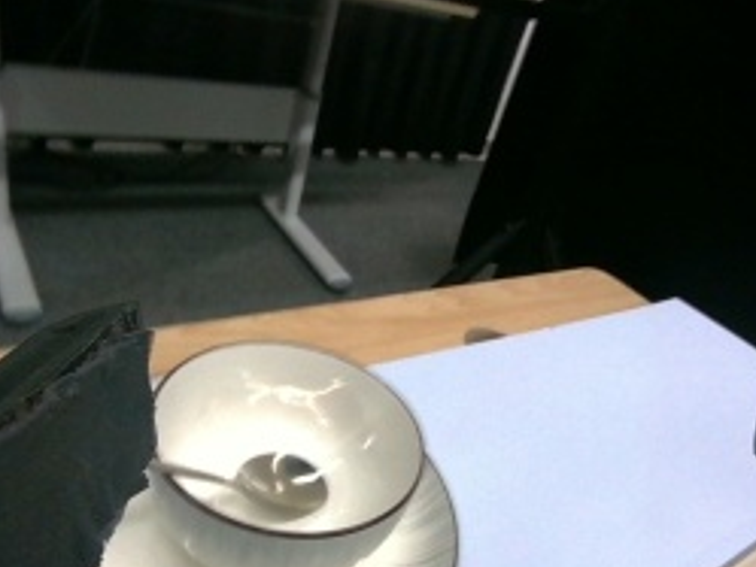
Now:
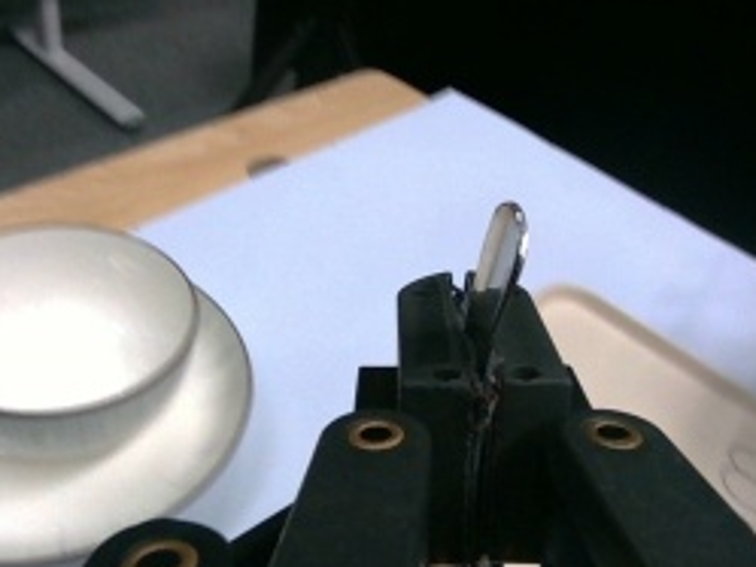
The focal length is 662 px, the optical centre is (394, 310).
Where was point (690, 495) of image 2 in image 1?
on the gripper
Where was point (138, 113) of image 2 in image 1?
[346, 277]
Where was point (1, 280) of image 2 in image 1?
[243, 384]
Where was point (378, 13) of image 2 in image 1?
[587, 223]
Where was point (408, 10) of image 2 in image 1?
[619, 223]
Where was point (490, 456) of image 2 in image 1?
moved
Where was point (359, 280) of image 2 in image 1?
[573, 469]
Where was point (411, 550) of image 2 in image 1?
on the gripper
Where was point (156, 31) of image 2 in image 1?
[376, 213]
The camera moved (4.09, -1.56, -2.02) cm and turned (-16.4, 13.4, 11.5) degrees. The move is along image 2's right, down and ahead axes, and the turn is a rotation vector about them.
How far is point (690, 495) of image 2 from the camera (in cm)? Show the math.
Match in image 1: it moves with the camera, so can't triangulate
Depth by eye ≈ 6.3 cm
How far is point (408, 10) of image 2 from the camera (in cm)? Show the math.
Match in image 1: (619, 223)
Lens distortion: small
Without the rotation = (619, 223) rotated by (16.4, -13.4, -11.5) degrees = (427, -4)
Disparity in x = 427 − 408 = 19 px
Pixels from centre = 427 − 394 = 33 px
Depth = (focal length × move right − pixels from centre × move ahead) ÷ disparity = (662 × 4.09 − 33 × (-2.02)) ÷ 19 = (2707.58 − (-66.66)) ÷ 19 = 2774.24 ÷ 19 = 146.0 cm
